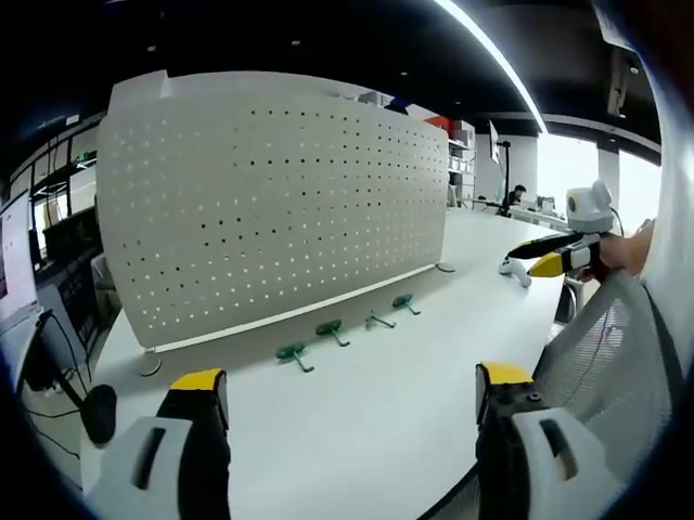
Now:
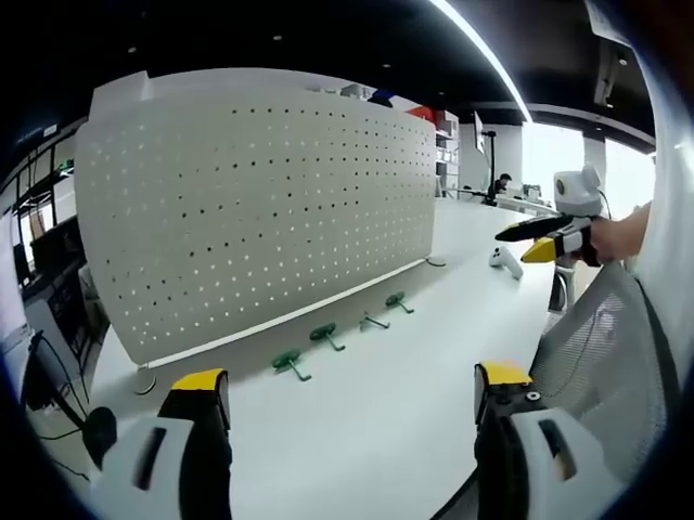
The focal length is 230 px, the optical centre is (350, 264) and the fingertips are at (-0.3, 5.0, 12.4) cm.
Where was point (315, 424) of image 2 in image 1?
[314, 414]
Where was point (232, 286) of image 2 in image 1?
[243, 278]
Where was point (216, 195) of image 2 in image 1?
[231, 190]
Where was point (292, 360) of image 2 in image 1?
[297, 352]
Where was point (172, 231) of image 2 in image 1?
[188, 222]
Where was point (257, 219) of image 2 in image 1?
[270, 215]
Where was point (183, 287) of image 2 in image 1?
[196, 276]
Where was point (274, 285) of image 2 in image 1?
[285, 280]
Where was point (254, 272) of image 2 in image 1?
[265, 266]
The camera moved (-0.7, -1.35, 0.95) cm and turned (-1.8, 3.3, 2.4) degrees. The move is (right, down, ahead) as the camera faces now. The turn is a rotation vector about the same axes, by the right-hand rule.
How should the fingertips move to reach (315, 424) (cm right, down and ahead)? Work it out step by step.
Match in image 1: (314, 414)
Lens distortion: too large to triangulate
Depth by eye: about 20.1 cm
Right of the camera: about -3.8 cm
Down from the camera: about 17.1 cm
Offset = (right, down, depth) - fingertips = (-3.8, 17.1, 20.1) - (-0.3, 5.0, 12.4) = (-3.5, 12.1, 7.7) cm
Would closing now pinch that exact spot? no
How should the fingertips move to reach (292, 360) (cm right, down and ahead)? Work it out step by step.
Match in image 1: (297, 352)
Lens distortion: too large to triangulate
Depth by eye: about 28.8 cm
Right of the camera: about -7.8 cm
Down from the camera: about 13.1 cm
Offset = (right, down, depth) - fingertips = (-7.8, 13.1, 28.8) - (-0.3, 5.0, 12.4) = (-7.5, 8.1, 16.4) cm
Would closing now pinch that exact spot? no
